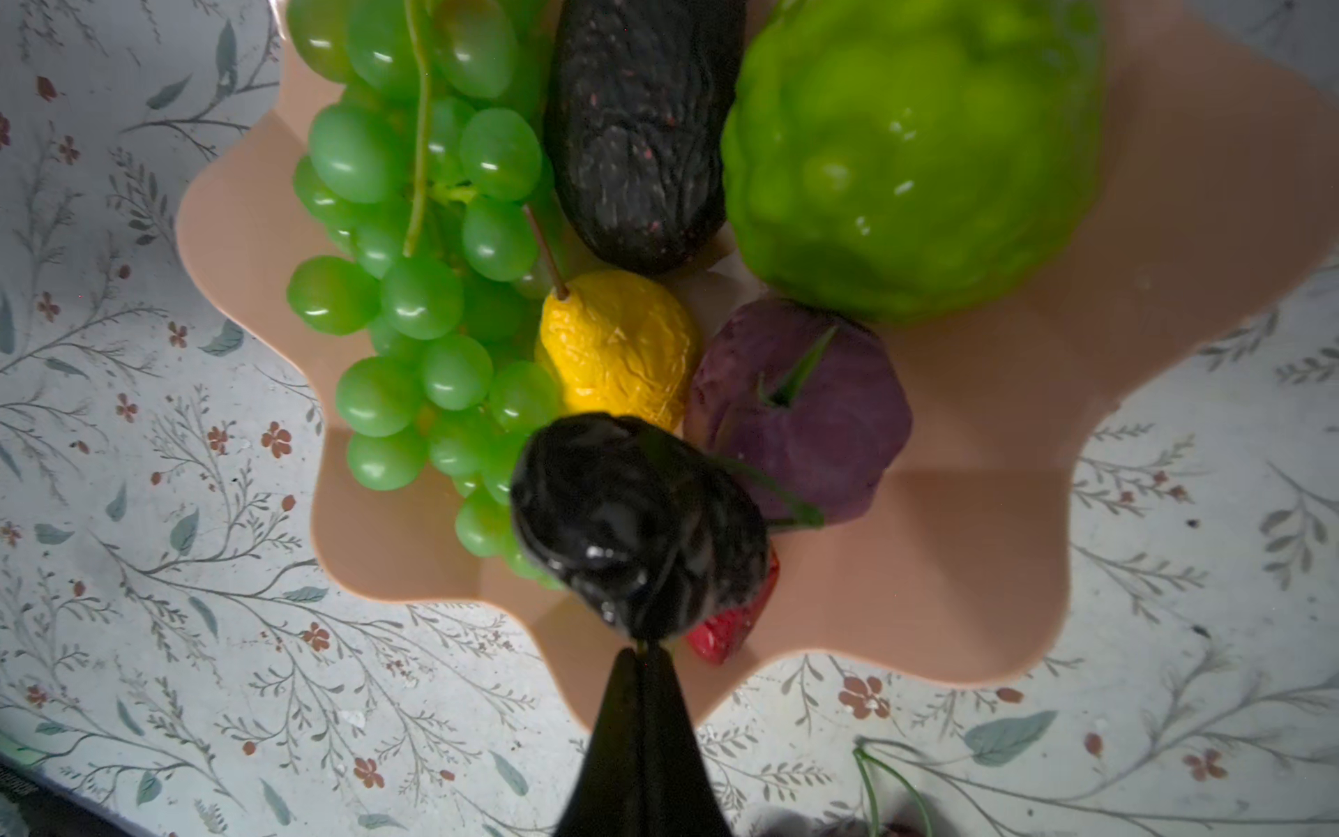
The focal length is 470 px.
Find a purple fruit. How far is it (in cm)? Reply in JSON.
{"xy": [811, 423], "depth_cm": 9.9}
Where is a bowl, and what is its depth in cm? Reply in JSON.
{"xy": [932, 588], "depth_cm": 11.7}
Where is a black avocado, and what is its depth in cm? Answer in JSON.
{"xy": [648, 59], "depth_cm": 10.9}
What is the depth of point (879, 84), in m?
0.07
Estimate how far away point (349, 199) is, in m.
0.11
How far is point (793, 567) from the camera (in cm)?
13.9
